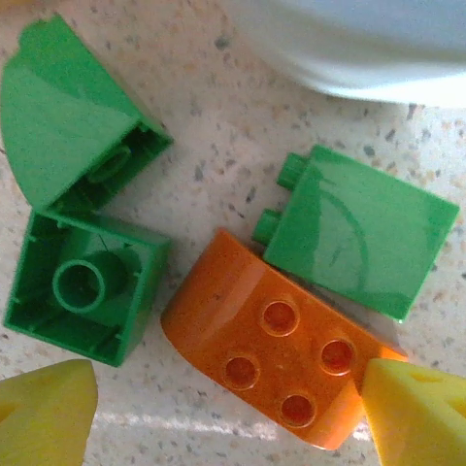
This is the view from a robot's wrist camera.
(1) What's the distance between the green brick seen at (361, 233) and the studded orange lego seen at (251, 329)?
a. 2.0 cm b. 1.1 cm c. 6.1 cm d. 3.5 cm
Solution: d.
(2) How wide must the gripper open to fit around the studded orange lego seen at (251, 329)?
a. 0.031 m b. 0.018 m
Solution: a.
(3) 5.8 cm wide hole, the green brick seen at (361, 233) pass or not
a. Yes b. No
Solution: a.
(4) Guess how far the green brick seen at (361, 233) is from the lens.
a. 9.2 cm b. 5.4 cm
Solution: a.
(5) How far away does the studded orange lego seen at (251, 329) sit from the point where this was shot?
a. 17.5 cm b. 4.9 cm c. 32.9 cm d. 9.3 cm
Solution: d.
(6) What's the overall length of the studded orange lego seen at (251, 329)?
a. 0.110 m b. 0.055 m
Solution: b.
